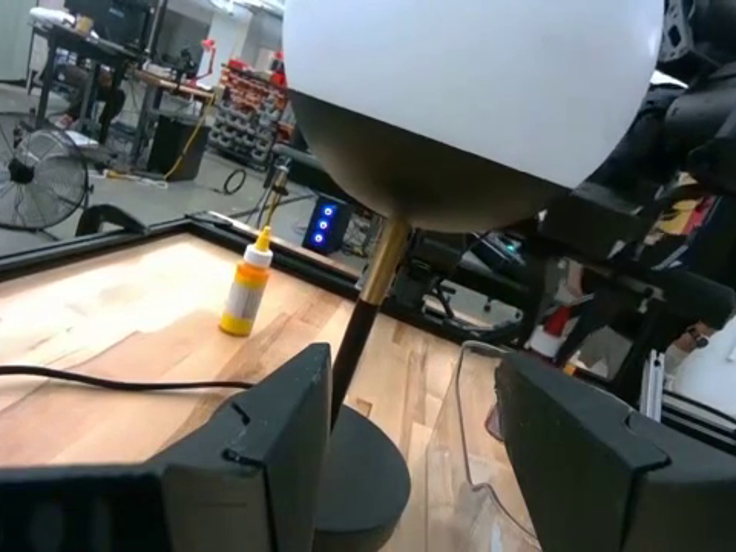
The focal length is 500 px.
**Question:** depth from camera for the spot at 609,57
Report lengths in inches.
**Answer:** 9.3

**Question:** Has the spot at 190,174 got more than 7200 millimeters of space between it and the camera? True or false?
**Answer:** False

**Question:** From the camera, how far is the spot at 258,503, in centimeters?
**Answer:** 5.6

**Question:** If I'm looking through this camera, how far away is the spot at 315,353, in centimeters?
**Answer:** 9.8

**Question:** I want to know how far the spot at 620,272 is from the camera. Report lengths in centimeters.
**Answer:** 35.2

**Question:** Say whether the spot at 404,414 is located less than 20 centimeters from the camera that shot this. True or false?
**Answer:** False

